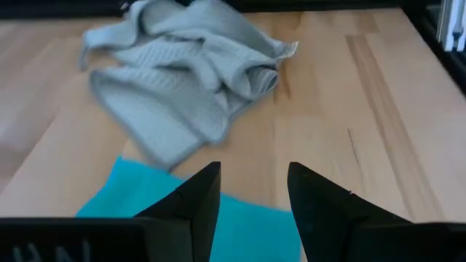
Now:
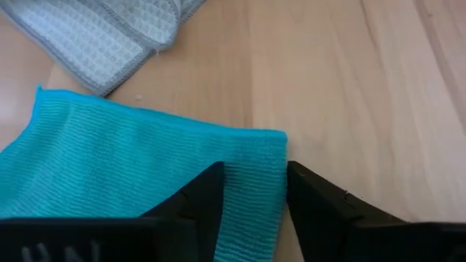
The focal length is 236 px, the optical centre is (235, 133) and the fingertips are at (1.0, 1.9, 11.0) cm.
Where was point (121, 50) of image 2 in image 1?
[181, 139]
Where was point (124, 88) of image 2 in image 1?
[181, 167]
